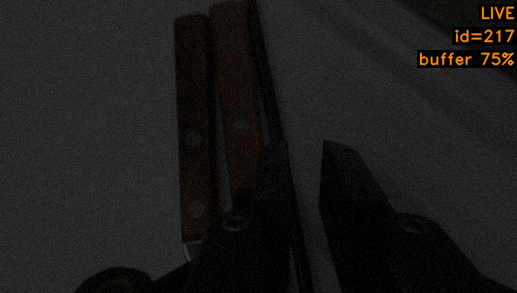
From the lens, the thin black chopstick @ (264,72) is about 146mm away.
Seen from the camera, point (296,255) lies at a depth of 99mm.
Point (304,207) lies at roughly 112mm from the camera.
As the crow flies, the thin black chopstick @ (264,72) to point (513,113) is 99mm.
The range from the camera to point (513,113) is 129mm.
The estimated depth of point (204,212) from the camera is 119mm.
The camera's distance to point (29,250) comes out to 130mm.
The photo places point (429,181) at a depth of 123mm.
